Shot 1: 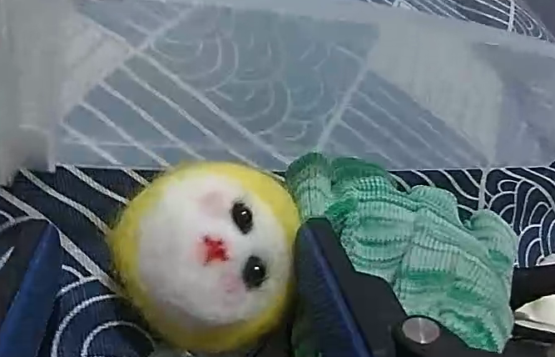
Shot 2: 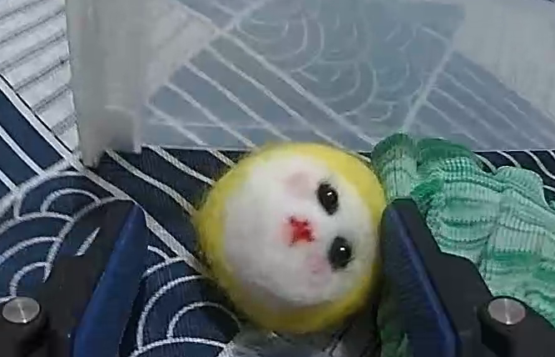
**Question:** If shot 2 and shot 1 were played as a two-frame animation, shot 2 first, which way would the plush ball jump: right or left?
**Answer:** left

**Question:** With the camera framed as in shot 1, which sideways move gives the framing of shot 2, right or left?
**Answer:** left

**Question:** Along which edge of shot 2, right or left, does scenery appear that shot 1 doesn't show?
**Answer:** left

